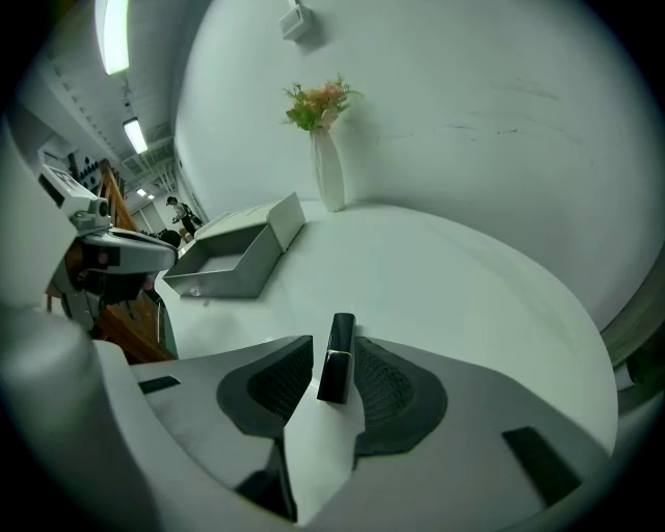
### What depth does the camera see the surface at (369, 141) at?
approximately 12.9 inches

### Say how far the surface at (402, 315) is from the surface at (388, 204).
approximately 13.1 inches

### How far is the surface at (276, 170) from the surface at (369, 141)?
approximately 16.8 inches

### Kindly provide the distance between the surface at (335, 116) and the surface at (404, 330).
approximately 16.5 inches

